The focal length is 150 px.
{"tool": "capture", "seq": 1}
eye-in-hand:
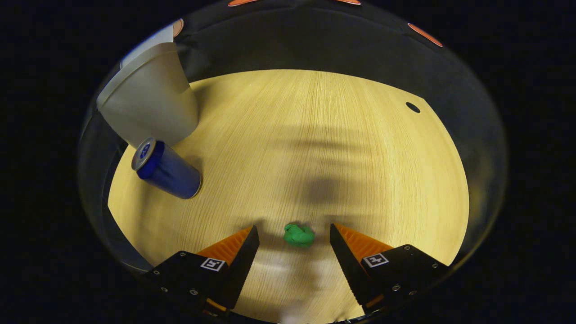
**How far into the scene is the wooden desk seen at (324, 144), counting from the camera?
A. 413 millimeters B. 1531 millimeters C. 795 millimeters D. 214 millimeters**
D. 214 millimeters

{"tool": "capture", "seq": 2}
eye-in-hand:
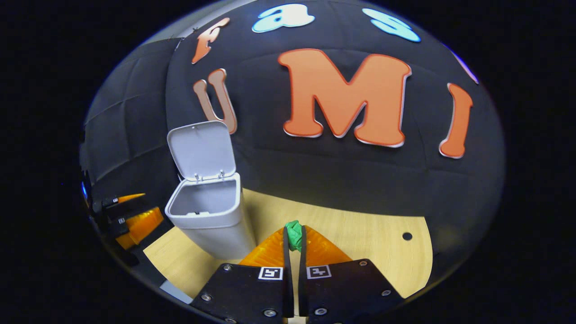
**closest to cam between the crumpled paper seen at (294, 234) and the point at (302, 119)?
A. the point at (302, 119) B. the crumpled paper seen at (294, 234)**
B. the crumpled paper seen at (294, 234)

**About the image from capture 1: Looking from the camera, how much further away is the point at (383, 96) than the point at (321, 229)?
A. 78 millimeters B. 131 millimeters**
B. 131 millimeters

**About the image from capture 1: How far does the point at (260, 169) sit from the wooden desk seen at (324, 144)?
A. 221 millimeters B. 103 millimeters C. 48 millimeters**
B. 103 millimeters

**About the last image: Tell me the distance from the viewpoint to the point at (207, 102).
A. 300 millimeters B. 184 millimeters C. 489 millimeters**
C. 489 millimeters

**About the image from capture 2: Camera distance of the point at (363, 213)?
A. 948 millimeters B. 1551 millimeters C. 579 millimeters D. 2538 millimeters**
C. 579 millimeters

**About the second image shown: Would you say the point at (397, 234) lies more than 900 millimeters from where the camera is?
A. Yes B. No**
B. No

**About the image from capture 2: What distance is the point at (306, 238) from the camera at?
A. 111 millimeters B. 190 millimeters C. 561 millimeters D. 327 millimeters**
A. 111 millimeters

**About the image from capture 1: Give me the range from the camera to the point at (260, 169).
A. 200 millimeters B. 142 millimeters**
A. 200 millimeters

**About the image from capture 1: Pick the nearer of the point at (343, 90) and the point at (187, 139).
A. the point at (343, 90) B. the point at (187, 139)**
B. the point at (187, 139)

